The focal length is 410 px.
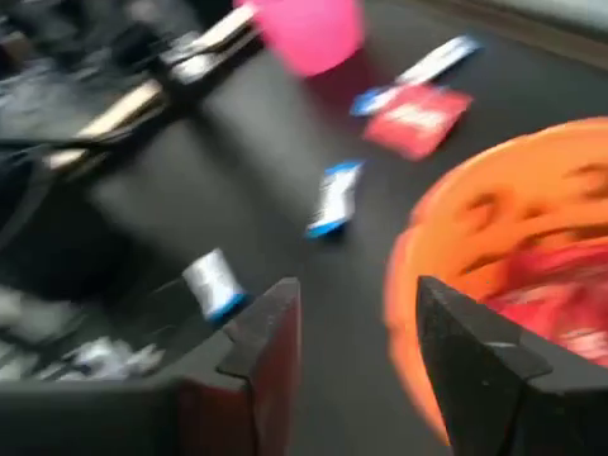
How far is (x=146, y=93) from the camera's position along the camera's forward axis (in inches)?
28.19

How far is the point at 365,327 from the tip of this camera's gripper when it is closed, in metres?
0.249

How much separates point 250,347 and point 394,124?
41.2 cm

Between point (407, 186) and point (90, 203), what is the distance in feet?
1.265

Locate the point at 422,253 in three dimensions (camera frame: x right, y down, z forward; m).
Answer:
(0.068, 0.015, 0.231)

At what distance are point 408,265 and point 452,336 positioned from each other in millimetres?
137

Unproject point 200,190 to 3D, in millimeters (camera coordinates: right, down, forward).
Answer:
(-134, -49, 542)

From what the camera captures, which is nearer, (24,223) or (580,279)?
(580,279)

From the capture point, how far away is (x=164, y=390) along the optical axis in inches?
1.42

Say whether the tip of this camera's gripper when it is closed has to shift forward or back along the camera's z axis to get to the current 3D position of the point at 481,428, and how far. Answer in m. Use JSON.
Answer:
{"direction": "back", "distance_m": 0.035}

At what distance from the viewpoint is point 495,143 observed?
1.254 feet

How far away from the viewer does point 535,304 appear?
26.9 centimetres

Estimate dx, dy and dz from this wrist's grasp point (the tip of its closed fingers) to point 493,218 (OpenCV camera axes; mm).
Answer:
(107, -24, 151)

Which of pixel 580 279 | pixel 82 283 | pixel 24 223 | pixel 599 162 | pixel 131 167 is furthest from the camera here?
pixel 131 167

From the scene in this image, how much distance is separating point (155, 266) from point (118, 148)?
11.71 inches

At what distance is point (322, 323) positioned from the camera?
0.366 metres

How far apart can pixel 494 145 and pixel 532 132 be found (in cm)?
3.5

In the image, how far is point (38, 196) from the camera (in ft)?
1.477

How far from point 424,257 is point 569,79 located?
0.289 m

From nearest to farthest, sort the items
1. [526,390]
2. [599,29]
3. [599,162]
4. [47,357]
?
[526,390] → [599,162] → [599,29] → [47,357]

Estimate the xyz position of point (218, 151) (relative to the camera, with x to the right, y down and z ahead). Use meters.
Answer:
(-0.117, -0.106, 0.571)

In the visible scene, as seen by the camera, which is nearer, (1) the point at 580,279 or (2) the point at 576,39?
(1) the point at 580,279

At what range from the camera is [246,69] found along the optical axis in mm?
656

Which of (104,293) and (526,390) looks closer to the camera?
(526,390)

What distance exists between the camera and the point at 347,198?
425 millimetres

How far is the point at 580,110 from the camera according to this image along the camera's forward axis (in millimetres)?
360

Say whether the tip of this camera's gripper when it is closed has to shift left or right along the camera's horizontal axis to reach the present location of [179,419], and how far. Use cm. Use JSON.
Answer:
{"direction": "left", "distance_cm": 2.7}
